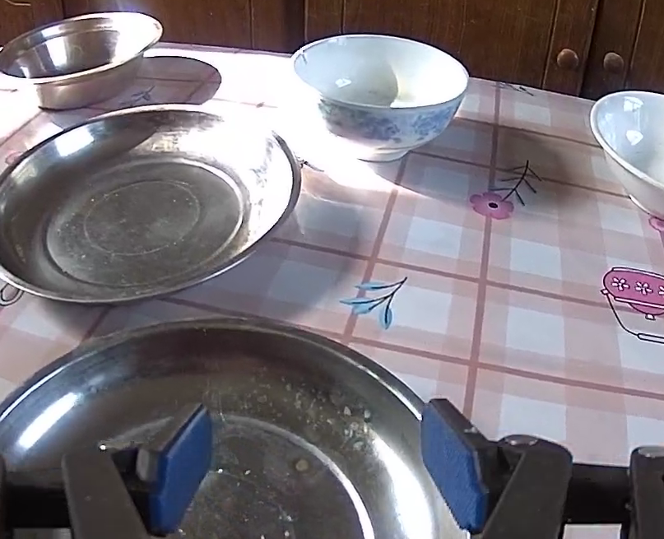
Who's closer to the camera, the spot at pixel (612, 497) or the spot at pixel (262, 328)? the spot at pixel (612, 497)
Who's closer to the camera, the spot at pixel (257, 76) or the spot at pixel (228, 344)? the spot at pixel (228, 344)
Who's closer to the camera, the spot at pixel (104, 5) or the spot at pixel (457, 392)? the spot at pixel (457, 392)
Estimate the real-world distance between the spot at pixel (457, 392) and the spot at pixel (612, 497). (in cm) 21.0 centimetres
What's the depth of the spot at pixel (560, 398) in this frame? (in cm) 29.2 centimetres
